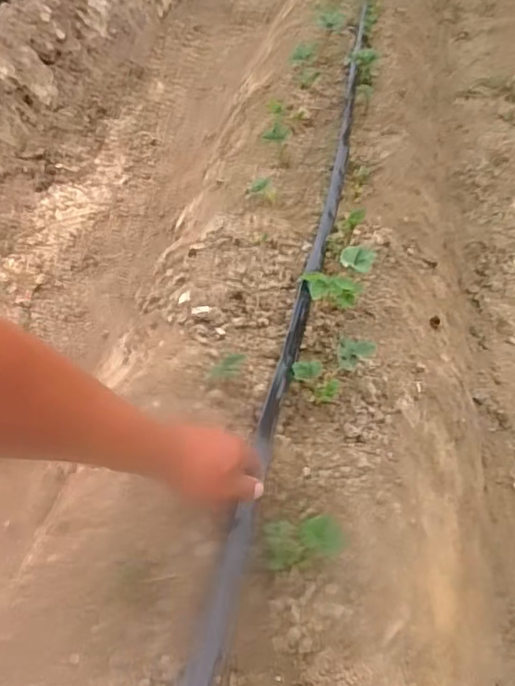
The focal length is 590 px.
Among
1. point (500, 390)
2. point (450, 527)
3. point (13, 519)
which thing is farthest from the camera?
point (500, 390)

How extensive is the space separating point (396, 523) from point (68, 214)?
54.29 inches

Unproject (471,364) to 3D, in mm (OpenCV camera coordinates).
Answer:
(435, 45, 1217)

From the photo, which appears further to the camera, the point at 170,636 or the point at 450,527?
the point at 450,527

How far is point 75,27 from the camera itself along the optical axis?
2359 mm

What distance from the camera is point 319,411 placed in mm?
803

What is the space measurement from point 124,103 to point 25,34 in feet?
1.333

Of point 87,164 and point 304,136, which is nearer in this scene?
point 304,136

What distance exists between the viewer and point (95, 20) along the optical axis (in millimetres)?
2411

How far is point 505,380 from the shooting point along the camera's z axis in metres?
1.292

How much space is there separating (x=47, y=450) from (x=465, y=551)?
65.6 centimetres

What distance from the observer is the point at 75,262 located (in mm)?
1536

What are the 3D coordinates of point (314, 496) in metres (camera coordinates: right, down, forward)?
(0.068, 0.184, 0.707)

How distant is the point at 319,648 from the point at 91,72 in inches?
90.86

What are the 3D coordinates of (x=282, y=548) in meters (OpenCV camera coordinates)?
(0.026, 0.219, 0.626)

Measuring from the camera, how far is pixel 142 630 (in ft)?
1.803

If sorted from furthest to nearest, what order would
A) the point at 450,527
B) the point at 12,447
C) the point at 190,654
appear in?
the point at 450,527, the point at 190,654, the point at 12,447

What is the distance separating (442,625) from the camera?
695 mm

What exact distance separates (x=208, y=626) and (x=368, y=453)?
0.986 feet

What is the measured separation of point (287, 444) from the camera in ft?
2.439

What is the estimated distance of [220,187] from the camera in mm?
1280

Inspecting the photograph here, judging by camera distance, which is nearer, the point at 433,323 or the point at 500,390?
the point at 433,323

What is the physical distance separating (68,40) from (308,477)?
88.76 inches
